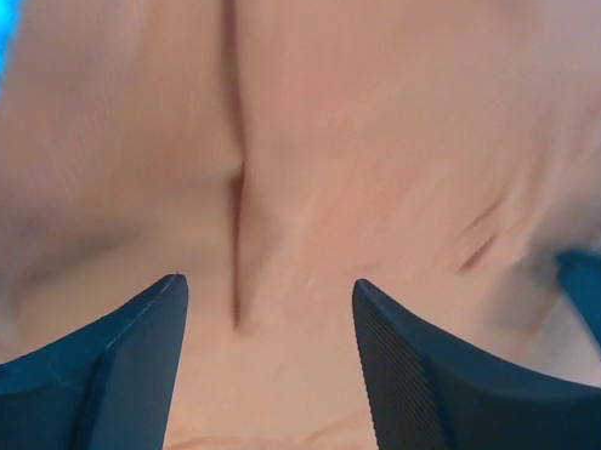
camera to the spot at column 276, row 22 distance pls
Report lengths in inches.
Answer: approx. 5.8 inches
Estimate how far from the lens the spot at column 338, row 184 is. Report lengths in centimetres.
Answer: approx. 19.1 centimetres
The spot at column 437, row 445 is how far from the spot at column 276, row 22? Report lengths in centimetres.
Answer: approx. 12.5 centimetres
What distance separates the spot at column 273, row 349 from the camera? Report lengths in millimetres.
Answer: approx. 223 millimetres
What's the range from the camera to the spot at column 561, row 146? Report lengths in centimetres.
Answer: approx. 24.1 centimetres
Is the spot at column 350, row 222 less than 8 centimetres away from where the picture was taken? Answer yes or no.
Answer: no
